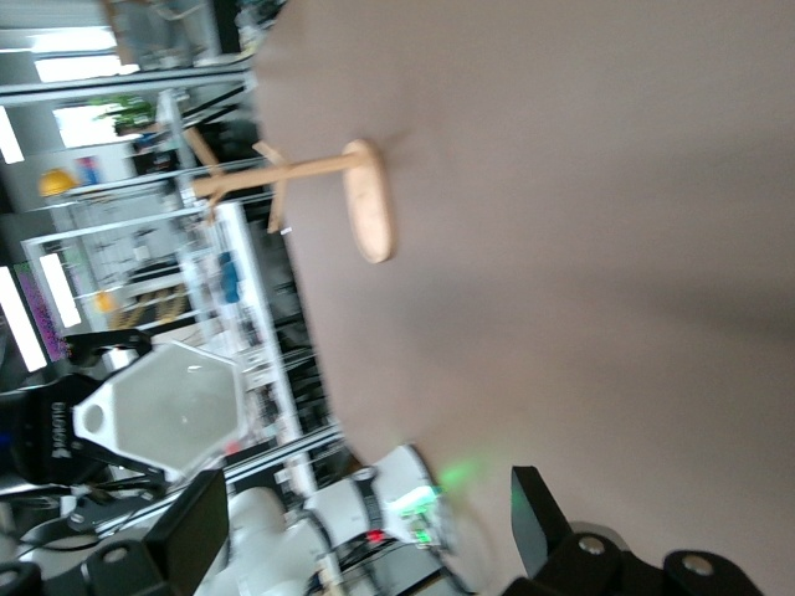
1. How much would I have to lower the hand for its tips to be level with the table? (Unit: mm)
311
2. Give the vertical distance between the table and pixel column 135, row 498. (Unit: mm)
425
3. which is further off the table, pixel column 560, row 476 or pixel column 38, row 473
pixel column 38, row 473
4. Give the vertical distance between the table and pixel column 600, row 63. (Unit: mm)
0
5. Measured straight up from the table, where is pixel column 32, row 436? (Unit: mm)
474
